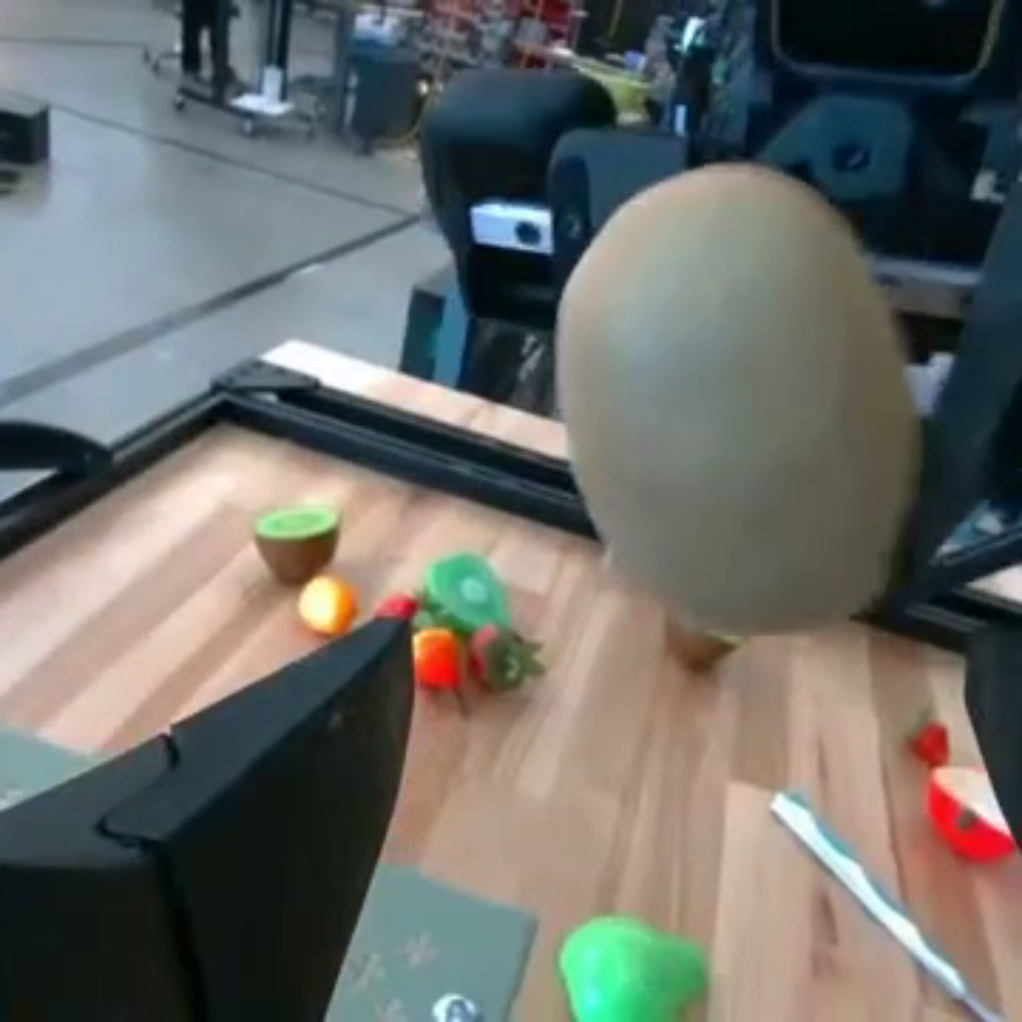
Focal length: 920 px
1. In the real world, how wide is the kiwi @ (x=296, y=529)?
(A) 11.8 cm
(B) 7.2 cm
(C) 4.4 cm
(C)
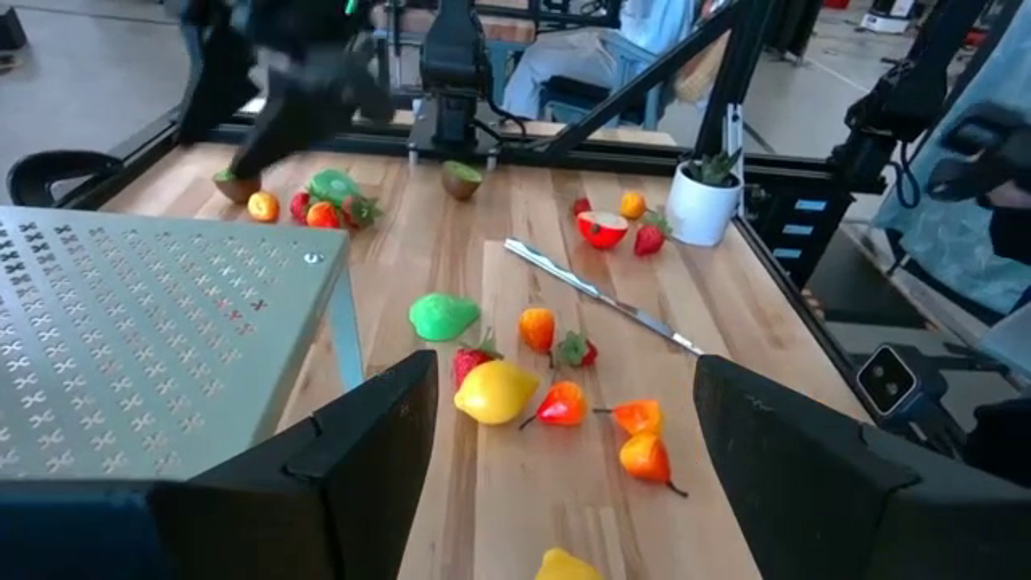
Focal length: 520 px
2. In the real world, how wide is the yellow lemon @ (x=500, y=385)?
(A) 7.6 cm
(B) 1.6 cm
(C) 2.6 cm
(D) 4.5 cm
(D)
